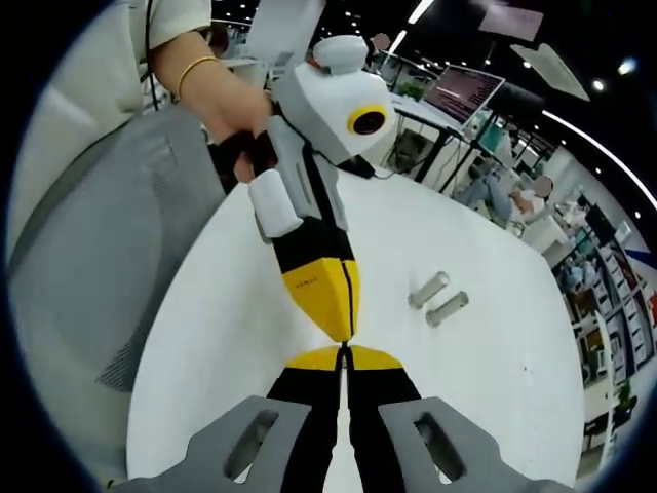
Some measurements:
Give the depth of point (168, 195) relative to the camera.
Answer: 20.0 cm
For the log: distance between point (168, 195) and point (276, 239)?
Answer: 21.0 cm
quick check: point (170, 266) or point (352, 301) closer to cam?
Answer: point (352, 301)
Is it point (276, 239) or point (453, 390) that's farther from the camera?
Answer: point (453, 390)
